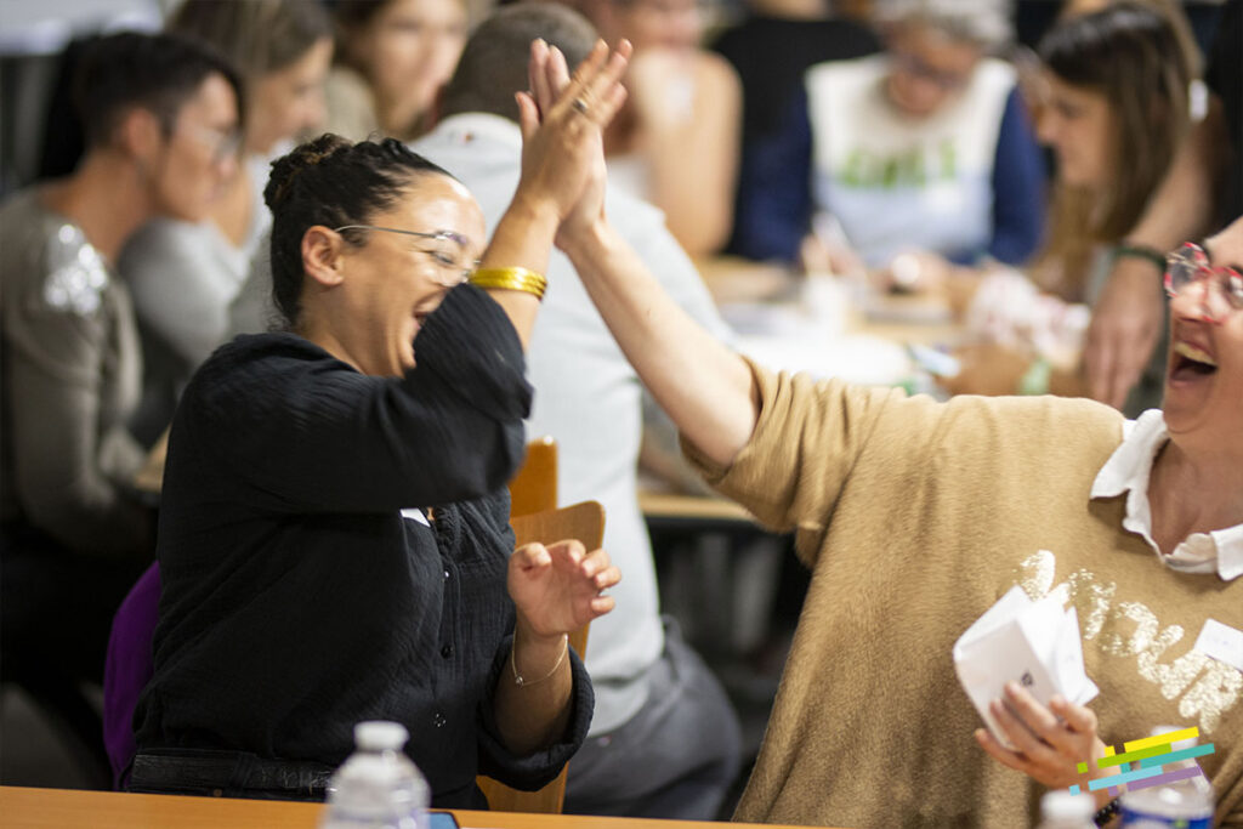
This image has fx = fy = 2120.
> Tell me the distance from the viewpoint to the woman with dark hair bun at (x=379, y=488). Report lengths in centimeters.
192.9
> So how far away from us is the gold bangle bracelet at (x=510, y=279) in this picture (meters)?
1.986
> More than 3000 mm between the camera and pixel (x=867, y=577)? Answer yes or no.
No.
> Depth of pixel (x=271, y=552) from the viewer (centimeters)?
204.4
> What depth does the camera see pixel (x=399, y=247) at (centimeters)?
208.2
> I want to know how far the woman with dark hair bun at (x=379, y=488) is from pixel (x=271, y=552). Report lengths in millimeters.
177
